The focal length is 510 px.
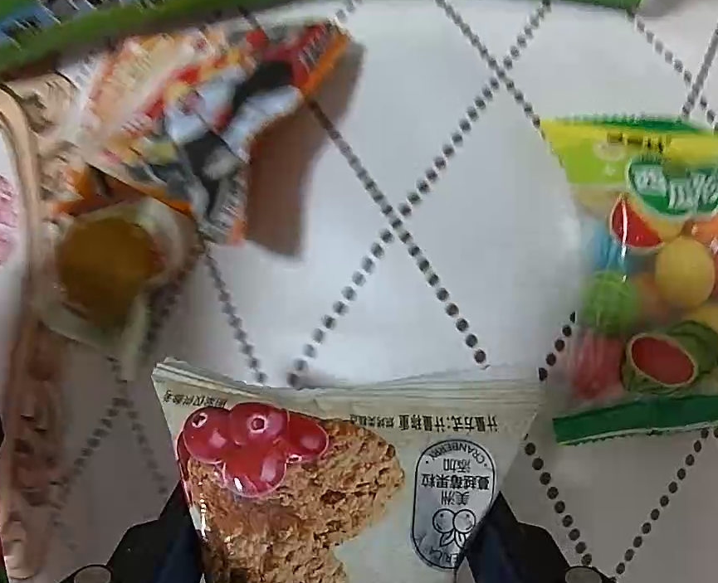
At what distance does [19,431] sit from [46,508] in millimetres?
30

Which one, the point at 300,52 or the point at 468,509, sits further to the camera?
the point at 300,52

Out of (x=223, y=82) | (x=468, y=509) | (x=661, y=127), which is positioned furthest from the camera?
(x=223, y=82)

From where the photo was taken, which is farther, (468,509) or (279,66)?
(279,66)

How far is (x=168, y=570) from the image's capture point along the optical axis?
7.3 cm

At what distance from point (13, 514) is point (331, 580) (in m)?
0.143

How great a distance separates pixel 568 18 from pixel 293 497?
154mm

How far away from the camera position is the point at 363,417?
9.5cm

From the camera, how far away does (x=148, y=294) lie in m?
0.148

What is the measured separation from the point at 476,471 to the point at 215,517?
50 millimetres

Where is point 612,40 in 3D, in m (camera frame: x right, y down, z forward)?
(0.076, -0.078, 0.129)

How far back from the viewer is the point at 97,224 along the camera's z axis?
0.152 metres

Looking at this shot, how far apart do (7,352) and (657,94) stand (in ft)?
0.747

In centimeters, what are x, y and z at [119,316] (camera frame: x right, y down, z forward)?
(-7.5, 0.7, 14.9)

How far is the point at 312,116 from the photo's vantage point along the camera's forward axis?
0.148 m

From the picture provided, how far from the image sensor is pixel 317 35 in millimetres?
147

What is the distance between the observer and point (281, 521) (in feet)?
0.291

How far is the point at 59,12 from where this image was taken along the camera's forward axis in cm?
16.7

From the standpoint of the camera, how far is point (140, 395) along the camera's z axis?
0.149m

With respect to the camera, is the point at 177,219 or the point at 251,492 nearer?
the point at 251,492

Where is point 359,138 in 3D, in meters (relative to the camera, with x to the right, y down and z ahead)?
(0.000, -0.044, 0.143)

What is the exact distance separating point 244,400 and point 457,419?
41mm

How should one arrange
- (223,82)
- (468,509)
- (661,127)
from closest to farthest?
1. (468,509)
2. (661,127)
3. (223,82)
